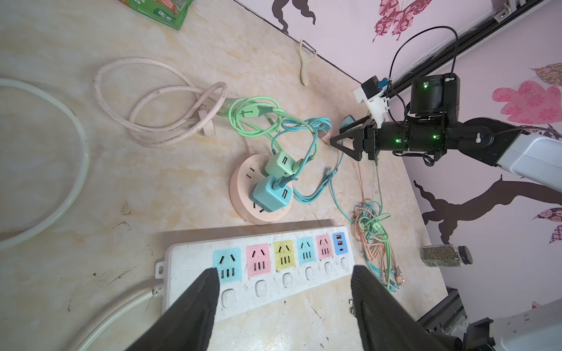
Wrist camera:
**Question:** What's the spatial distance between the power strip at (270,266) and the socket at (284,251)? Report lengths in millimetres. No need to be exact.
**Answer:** About 29 millimetres.

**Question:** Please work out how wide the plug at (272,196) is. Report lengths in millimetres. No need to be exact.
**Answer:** Somewhere near 49 millimetres.

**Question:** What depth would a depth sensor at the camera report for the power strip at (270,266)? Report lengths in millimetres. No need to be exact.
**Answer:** It's 262 millimetres away.

